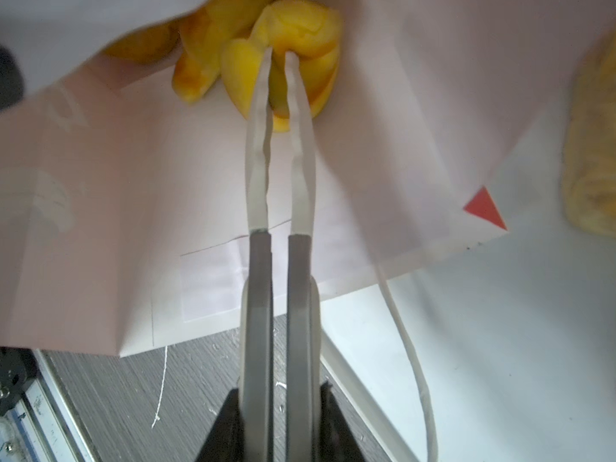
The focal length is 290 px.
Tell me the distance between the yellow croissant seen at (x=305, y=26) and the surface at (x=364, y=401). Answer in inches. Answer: 7.8 in.
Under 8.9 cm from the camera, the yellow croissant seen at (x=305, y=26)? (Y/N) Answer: N.
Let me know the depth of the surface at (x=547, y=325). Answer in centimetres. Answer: 16.7 cm.
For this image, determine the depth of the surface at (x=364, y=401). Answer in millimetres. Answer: 184 mm.
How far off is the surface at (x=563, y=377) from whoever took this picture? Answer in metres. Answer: 0.164 m.
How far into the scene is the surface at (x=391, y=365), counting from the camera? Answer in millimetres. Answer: 184 mm.
